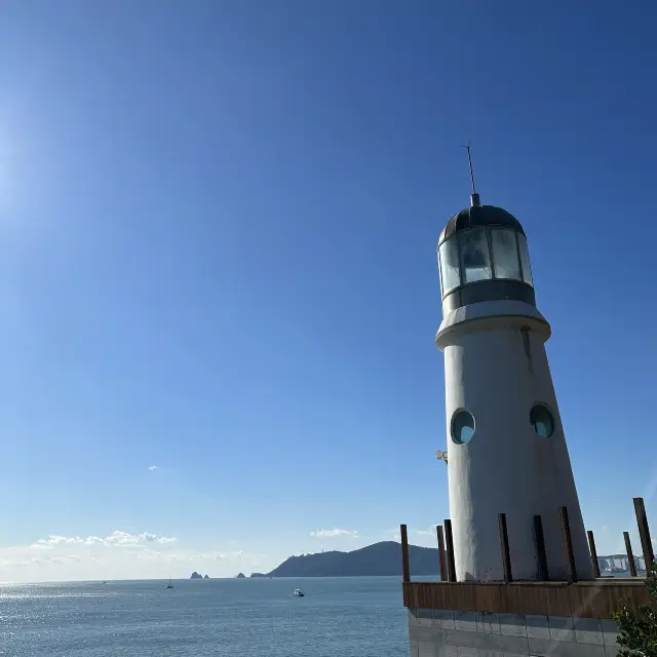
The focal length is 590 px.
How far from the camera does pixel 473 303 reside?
16156 millimetres

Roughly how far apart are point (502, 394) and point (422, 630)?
19.9 ft

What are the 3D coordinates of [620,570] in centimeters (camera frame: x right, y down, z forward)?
(1439, 1191, 2891)

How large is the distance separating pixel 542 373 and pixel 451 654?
23.9 feet

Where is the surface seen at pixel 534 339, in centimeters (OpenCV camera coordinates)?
(560, 29, 1596)

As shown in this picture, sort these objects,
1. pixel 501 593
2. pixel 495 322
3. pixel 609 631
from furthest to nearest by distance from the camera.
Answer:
pixel 495 322 > pixel 501 593 > pixel 609 631

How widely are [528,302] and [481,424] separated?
12.9 feet

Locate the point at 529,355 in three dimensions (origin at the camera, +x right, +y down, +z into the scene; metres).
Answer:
(5.34, 0.72, 15.62)

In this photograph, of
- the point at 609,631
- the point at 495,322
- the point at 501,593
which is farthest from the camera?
the point at 495,322

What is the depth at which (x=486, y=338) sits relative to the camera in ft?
51.5

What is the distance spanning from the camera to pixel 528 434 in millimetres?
14672

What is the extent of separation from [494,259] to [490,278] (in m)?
0.74

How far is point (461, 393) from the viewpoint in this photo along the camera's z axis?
15.7 metres

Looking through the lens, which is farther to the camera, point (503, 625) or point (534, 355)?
point (534, 355)

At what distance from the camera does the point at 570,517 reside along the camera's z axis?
47.2ft

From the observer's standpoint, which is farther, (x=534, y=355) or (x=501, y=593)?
(x=534, y=355)

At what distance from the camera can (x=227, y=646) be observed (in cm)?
7275

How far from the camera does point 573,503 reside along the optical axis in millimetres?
14727

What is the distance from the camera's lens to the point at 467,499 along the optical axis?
48.8ft

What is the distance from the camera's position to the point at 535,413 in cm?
1525

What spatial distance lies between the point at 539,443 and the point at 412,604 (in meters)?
5.11

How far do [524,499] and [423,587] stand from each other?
3.32 meters

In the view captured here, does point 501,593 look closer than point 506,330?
Yes
